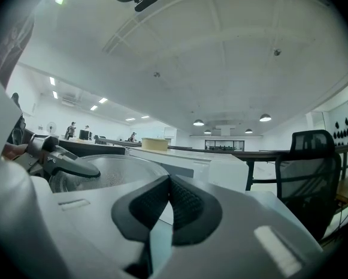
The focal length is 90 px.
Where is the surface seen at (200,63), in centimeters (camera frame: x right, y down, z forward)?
(87.3, -240.5, 227.2)

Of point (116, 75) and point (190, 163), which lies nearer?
point (190, 163)

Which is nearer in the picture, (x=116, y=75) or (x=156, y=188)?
(x=156, y=188)

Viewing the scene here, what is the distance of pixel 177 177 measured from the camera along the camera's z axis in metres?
0.102

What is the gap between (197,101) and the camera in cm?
404.4

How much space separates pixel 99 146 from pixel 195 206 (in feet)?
1.185

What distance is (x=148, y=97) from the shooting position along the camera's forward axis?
3166 mm

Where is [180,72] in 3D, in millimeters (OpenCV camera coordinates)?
(226, -2348, 2667)

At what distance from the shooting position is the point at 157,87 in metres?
3.065

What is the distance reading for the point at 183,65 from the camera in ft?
7.888

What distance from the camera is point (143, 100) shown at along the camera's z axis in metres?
3.093

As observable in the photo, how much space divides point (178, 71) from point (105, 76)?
93.46 inches

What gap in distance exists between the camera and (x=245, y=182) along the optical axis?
0.150 m

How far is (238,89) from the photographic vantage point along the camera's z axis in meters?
2.898

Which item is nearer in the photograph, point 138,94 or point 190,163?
point 190,163

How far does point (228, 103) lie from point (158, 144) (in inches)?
185.00

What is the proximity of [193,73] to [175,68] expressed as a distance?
66.9 centimetres

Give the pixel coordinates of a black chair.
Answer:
[312, 160]
